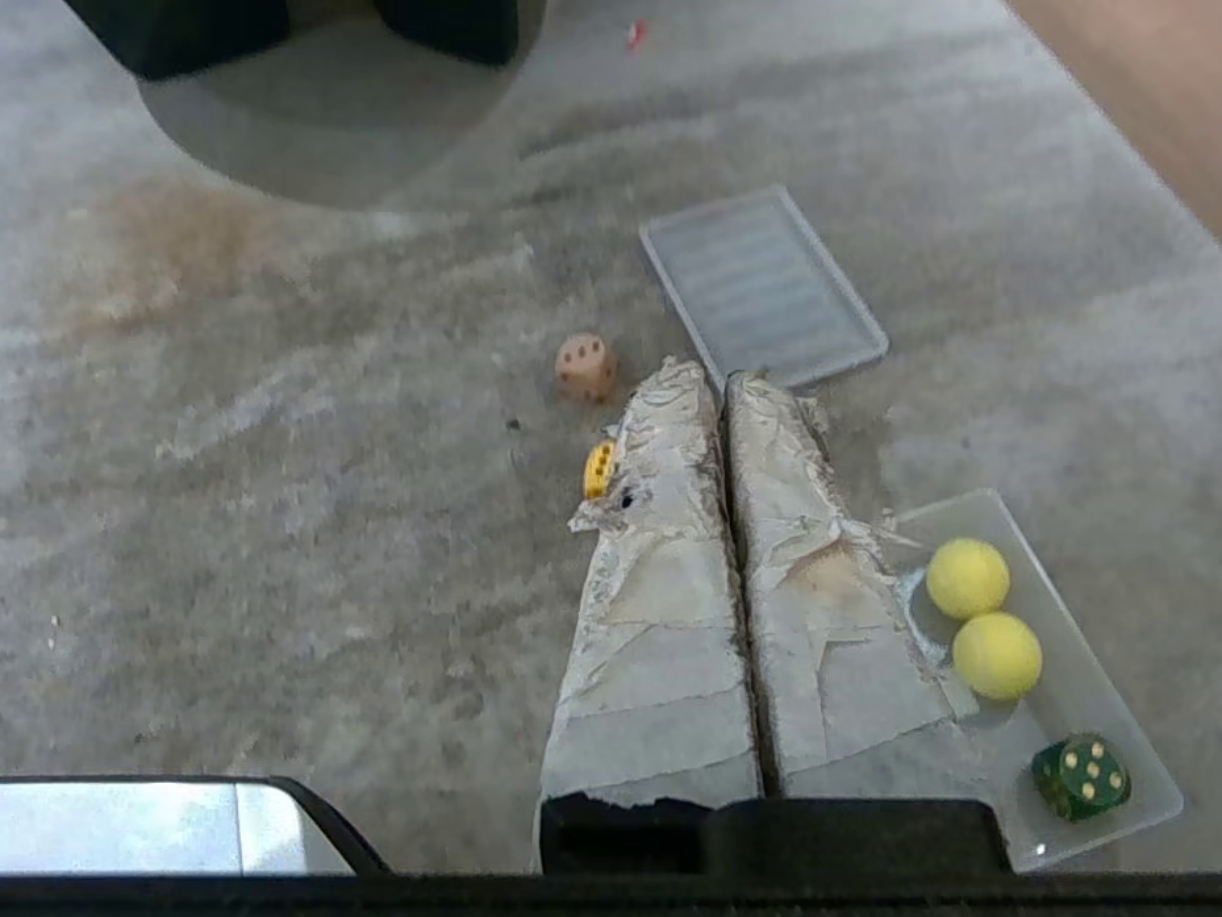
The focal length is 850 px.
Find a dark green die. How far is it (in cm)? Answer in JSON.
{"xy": [1081, 775], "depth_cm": 61.1}
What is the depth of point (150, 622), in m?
0.774
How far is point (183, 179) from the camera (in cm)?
110.6
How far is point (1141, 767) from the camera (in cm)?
61.1
